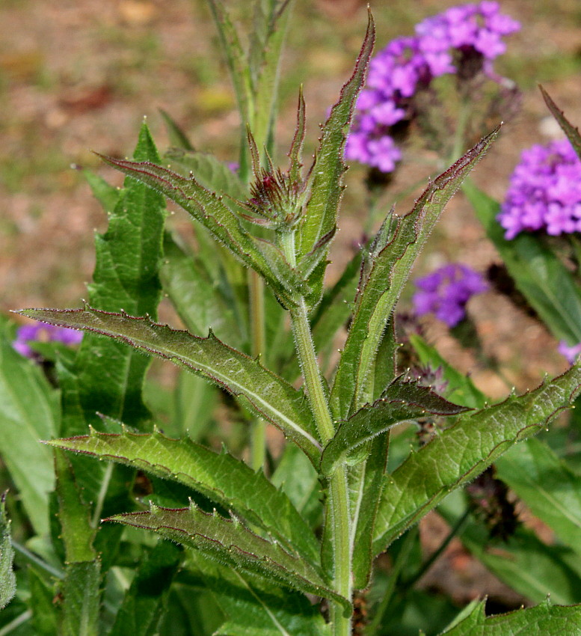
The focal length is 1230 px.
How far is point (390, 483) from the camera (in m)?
0.38
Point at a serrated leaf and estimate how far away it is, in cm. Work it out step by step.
Pixel: (204, 363)
Edge pixels: (22, 311), (309, 417)
Size in the image = √((309 − 22)² + (417 − 311)²) = 306 px
Actual size ≈ 8.5 cm
Distance = focal length × actual size / size in the image = 1230 × 8.5 / 306 = 34.2 cm
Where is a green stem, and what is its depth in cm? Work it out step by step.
Pixel: (324, 435)
Edge pixels: (289, 232), (348, 633)
Size in the image = √((348 − 289)² + (633 − 232)²) = 405 px
Actual size ≈ 11.8 cm
Distance = focal length × actual size / size in the image = 1230 × 11.8 / 405 = 35.8 cm
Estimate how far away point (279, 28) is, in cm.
46.3
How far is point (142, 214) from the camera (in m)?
0.43
